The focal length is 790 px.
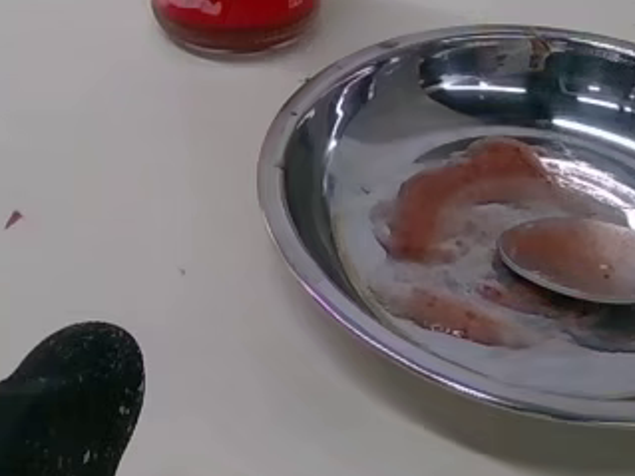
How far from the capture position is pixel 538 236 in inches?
8.14

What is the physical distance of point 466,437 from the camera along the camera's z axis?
0.162 meters

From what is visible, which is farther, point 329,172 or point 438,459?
point 329,172

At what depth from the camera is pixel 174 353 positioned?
0.176m

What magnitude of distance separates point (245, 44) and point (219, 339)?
0.410 feet

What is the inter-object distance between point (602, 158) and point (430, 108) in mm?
52

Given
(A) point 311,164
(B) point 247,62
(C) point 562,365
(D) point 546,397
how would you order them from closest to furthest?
(D) point 546,397 → (C) point 562,365 → (A) point 311,164 → (B) point 247,62

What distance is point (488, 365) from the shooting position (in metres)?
0.173

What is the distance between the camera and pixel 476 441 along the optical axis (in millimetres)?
161

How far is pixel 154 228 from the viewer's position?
20.5 cm

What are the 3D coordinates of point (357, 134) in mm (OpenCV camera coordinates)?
(11, -29, 226)

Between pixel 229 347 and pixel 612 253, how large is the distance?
0.326ft

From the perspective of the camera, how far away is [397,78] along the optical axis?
9.25 inches

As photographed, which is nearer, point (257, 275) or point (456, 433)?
point (456, 433)

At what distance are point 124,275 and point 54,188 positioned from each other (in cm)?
4.0

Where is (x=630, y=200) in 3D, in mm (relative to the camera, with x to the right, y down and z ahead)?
(85, -10, 216)

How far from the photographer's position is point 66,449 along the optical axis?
77mm

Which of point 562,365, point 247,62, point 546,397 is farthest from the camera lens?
point 247,62

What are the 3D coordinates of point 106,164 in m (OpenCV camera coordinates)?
(-0.059, -0.020, 0.224)

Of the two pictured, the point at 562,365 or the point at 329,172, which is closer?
the point at 562,365

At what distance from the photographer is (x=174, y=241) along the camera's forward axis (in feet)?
0.662

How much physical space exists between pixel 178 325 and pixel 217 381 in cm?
1.9
